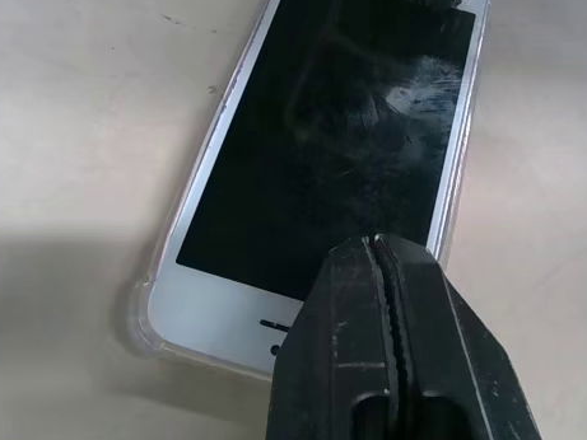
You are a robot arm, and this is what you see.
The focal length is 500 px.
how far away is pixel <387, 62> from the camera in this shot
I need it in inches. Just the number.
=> 4.9
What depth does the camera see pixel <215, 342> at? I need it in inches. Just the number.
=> 3.8
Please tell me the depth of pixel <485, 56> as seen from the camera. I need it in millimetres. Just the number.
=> 130
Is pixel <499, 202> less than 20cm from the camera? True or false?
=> true
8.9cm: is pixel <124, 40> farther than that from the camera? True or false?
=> true
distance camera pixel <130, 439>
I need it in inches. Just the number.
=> 3.5
